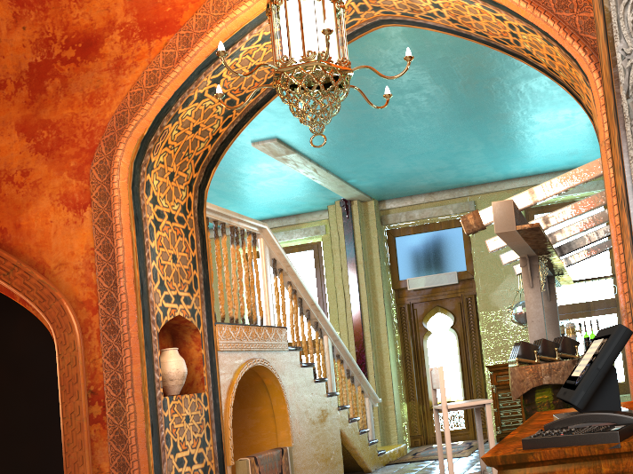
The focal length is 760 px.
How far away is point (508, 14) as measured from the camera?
557 centimetres

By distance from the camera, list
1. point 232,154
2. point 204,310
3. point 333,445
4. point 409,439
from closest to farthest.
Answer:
point 204,310 → point 333,445 → point 232,154 → point 409,439

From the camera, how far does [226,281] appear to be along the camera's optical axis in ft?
25.4

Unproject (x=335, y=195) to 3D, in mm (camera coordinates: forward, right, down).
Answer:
(13126, 324, -688)

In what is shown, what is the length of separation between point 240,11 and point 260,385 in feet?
12.8

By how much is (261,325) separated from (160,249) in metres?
1.78

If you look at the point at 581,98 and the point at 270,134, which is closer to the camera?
the point at 581,98

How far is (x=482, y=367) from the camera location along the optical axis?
12771 mm

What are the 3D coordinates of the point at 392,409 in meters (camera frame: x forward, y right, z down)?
(12.81, 1.31, 2.95)

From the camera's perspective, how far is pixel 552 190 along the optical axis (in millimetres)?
6257

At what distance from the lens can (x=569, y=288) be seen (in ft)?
40.7

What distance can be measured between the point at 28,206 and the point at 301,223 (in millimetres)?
7909

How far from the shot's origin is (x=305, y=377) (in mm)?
8806

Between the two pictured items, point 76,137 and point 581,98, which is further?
point 76,137

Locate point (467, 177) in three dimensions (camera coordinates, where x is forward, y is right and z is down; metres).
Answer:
(12.60, 2.47, -1.00)

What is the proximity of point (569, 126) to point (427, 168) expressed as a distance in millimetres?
2427

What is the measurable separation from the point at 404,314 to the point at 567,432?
11.6 meters

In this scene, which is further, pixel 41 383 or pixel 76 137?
pixel 41 383

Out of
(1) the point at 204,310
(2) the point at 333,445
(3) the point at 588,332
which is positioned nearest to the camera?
(1) the point at 204,310

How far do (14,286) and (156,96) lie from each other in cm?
183

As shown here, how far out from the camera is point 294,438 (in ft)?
27.2

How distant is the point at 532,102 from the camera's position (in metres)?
9.22

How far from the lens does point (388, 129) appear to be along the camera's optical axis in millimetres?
9902
